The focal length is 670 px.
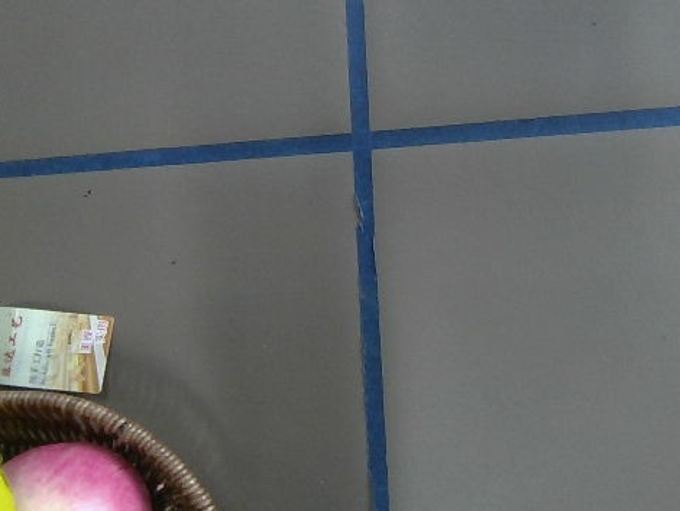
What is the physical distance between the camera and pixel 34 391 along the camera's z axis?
1.144 feet

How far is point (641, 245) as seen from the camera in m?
0.335

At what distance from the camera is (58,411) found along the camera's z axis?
34.6 cm

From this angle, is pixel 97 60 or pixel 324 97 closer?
pixel 324 97

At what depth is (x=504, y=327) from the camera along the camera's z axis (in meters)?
0.348

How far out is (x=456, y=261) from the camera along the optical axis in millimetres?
352

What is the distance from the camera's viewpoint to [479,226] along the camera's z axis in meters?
0.350

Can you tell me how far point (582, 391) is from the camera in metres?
0.341

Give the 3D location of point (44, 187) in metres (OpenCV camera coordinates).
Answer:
(-0.170, -0.040, 0.394)

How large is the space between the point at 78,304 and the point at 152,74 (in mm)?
137

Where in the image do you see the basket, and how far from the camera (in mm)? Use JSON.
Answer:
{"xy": [132, 429], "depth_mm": 337}

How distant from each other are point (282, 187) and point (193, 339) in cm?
9.8

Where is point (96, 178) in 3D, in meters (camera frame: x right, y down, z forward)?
(-0.139, -0.044, 0.389)

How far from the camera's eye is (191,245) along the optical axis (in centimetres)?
37.8

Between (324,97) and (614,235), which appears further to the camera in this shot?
(324,97)

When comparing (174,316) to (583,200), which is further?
(174,316)

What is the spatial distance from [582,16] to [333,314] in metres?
0.206

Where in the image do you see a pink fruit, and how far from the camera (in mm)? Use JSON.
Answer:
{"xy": [80, 510], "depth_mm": 313}

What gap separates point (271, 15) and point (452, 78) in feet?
0.353
